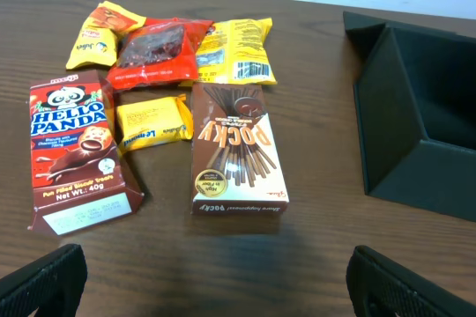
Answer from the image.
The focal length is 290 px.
Q1. If someone accidentally deleted half the image and the red snack packet @ (156, 62) survived, which half went, right or left?
A1. Right.

Q2. Suppose the red snack packet @ (156, 62) is slid to the right in the camera's view while the gripper stays still. Relative to the gripper, is the red snack packet @ (156, 62) moving away from it or toward it?
A2. Toward it.

Q3. Using the usual image convention with the origin at the top-left corner, which has a greater row index: the yellow packet @ (154, 120) or the red snack packet @ (156, 62)?
A3. The yellow packet.

